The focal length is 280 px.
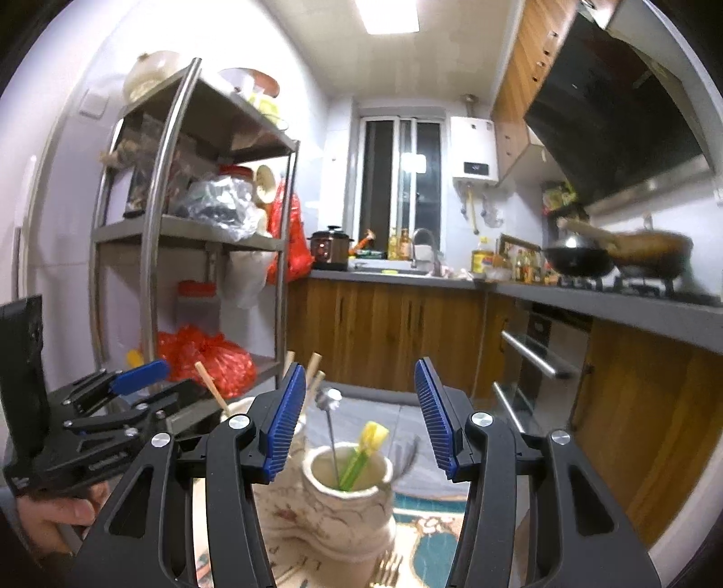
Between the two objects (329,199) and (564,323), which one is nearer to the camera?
(564,323)

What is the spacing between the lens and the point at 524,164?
133.5cm

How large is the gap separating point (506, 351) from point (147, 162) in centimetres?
134.7

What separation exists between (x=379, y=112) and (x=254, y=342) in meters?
2.196

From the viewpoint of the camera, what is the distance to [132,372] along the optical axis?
16.6 centimetres

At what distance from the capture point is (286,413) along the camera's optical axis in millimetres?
90

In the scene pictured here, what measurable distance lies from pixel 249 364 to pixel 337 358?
964mm

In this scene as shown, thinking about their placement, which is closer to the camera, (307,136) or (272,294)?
(272,294)

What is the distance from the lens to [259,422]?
0.081 metres

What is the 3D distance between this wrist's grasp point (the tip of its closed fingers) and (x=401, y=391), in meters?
1.601

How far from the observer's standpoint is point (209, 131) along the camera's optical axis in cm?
69.6

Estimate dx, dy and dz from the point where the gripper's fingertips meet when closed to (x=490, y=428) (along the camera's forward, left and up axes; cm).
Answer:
(-5.8, -3.8, -0.2)

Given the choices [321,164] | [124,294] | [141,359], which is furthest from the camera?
[321,164]

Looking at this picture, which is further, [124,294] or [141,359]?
[124,294]

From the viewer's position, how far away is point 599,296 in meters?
0.365

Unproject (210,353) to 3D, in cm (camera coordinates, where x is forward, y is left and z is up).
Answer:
(67.8, 41.8, -14.8)

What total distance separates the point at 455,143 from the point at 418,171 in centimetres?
45.1

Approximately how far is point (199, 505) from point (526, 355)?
815 mm

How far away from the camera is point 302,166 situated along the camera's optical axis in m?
1.754

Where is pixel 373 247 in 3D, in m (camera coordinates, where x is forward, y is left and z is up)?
(2.290, -0.091, 0.429)

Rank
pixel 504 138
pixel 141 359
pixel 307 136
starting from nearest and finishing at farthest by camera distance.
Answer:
pixel 141 359 < pixel 504 138 < pixel 307 136

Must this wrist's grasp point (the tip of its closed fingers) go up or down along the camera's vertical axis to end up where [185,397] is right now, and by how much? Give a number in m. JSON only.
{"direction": "down", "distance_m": 0.030}

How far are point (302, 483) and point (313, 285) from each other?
1.527 m

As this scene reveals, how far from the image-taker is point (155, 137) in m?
0.468

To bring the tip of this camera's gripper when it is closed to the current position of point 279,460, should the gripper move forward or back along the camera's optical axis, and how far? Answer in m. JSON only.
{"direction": "back", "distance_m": 0.055}

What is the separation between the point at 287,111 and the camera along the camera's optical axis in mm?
1405

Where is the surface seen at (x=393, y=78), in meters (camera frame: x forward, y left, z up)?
(1.780, -0.261, 1.836)
